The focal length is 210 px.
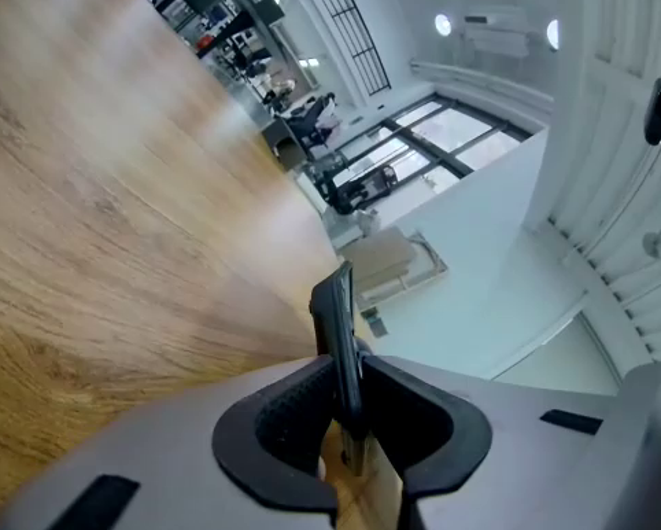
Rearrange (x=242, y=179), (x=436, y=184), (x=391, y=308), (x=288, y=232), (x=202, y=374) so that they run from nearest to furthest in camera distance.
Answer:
(x=202, y=374) → (x=242, y=179) → (x=288, y=232) → (x=391, y=308) → (x=436, y=184)

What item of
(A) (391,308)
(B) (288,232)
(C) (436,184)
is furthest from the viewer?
(C) (436,184)

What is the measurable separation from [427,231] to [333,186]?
1430 millimetres

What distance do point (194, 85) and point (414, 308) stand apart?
2.584m

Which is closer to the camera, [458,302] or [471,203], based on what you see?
[458,302]

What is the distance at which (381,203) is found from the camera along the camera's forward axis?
12.247 feet

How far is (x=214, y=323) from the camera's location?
0.437 feet

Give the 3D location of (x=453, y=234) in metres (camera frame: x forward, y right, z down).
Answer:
(2.501, 1.638, -0.405)

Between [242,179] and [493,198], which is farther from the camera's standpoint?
[493,198]

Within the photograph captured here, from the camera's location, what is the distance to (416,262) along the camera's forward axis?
2484 millimetres

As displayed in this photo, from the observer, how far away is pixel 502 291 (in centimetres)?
193.2

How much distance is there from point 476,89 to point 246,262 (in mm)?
6232

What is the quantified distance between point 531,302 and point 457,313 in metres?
0.872

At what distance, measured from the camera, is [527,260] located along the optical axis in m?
1.892

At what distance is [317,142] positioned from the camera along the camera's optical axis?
431.4 centimetres

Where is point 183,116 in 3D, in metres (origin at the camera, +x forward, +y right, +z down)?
(0.216, -0.207, -0.201)

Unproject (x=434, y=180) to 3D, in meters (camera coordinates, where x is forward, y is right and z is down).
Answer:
(3.402, 1.904, -1.556)

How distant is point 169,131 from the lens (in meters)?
0.178

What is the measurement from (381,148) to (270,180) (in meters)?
4.956

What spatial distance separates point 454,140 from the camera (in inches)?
139.22

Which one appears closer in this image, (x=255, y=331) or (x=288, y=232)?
(x=255, y=331)

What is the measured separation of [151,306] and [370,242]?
9.060 feet

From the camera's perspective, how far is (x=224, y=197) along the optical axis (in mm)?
230
